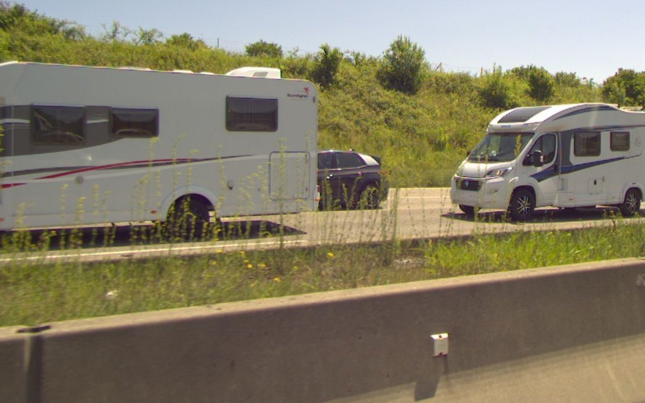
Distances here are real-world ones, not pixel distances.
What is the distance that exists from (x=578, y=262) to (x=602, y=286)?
194 mm

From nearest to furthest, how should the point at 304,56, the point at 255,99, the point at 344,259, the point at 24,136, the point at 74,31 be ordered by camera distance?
the point at 344,259
the point at 24,136
the point at 255,99
the point at 74,31
the point at 304,56

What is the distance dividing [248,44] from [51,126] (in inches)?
1188

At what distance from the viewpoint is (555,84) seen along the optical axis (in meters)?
44.7

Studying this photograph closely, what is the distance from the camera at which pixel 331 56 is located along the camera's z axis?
116ft

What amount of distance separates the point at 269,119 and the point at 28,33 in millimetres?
23679

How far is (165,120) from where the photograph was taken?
9.96 meters

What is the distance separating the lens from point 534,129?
13870 millimetres

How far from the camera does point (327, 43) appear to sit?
3530cm

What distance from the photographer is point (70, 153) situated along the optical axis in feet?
30.9

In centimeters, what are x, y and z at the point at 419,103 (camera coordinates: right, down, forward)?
(605, -588, 3662)

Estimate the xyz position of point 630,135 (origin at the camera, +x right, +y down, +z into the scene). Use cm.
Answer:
(815, -166, 1517)

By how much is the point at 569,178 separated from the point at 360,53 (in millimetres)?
27541

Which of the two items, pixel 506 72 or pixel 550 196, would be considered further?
pixel 506 72

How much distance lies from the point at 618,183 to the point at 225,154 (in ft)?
34.2

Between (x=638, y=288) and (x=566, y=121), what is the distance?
1134 cm

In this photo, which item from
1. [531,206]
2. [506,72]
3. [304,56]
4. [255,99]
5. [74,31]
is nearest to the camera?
[255,99]

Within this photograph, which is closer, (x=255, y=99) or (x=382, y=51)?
(x=255, y=99)

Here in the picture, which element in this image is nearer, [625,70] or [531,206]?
[531,206]

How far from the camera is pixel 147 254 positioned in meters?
3.73

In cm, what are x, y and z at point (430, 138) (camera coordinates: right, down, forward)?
(612, -340, 3319)

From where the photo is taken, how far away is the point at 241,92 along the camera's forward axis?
34.5 ft

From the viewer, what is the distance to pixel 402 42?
3773 cm
